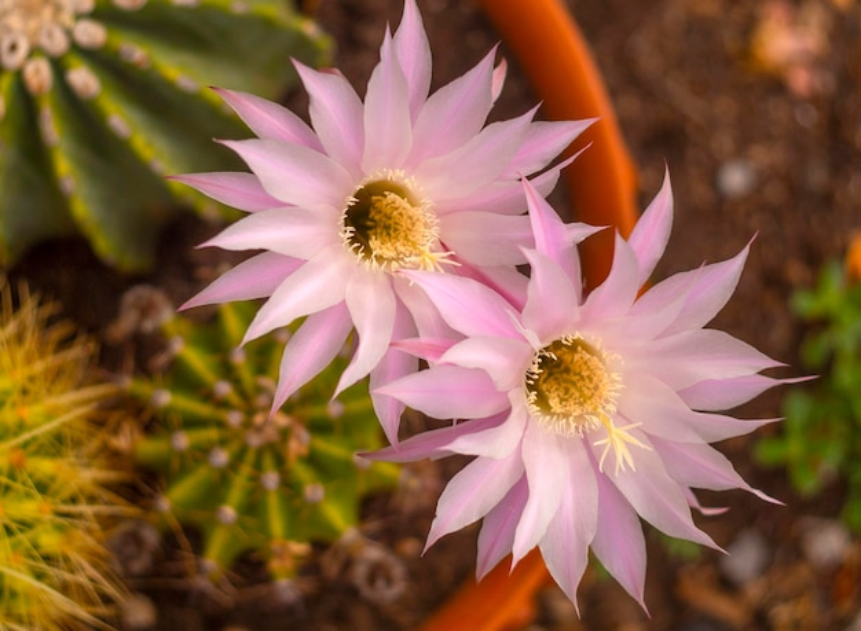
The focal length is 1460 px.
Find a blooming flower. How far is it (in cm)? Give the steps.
Position in the image: (583, 403)
Endpoints: (431, 543), (744, 250)
Span in the image = √((744 - 431)² + (543 - 250)²) = 429 px
True span ≈ 9.7 cm
Depth = focal length × true span / span in the image = 1460 × 9.7 / 429 = 33.0 cm
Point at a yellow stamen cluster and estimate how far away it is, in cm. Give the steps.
Position in the image: (579, 395)
Endpoints: (545, 347), (633, 469)
Span in the image = √((633 - 545)² + (469 - 347)²) = 150 px
True span ≈ 3.5 cm
Depth = focal length × true span / span in the image = 1460 × 3.5 / 150 = 34.1 cm
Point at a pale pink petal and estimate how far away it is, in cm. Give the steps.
Position in the image: (572, 524)
Endpoints: (578, 612), (582, 443)
Span in the image = √((582 - 578)² + (612 - 443)²) = 169 px
True span ≈ 3.8 cm
Depth = focal length × true span / span in the image = 1460 × 3.8 / 169 = 32.8 cm
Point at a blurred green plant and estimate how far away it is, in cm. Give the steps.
Position in the image: (252, 448)
Endpoints: (164, 325), (334, 539)
Span in the image = √((334 - 164)² + (539 - 325)²) = 273 px
True span ≈ 7.8 cm
Depth = focal length × true span / span in the image = 1460 × 7.8 / 273 = 41.7 cm
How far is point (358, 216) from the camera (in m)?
0.35
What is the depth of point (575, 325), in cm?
33.6
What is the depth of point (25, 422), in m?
0.41
